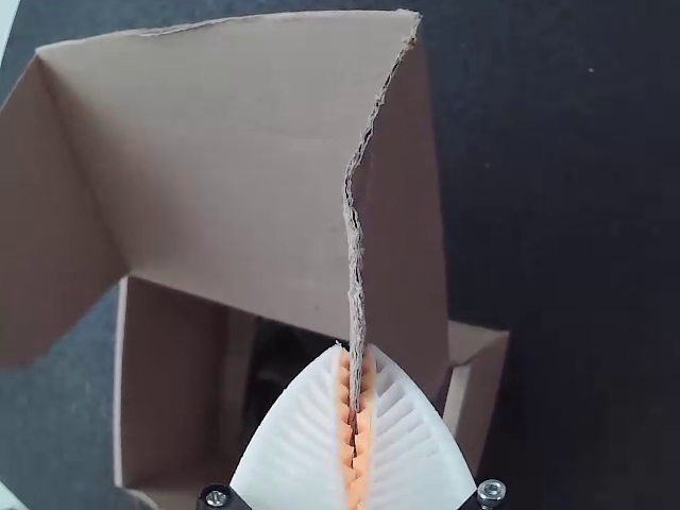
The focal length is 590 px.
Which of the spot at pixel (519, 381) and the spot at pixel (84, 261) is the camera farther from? The spot at pixel (519, 381).
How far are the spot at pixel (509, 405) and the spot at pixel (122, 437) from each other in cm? 20.5 cm.
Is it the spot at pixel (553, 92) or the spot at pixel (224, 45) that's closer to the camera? The spot at pixel (224, 45).
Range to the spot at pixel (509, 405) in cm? 28.3 cm.
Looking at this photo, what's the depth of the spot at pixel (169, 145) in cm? 19.5 cm.
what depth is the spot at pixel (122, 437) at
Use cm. 28.3 cm.
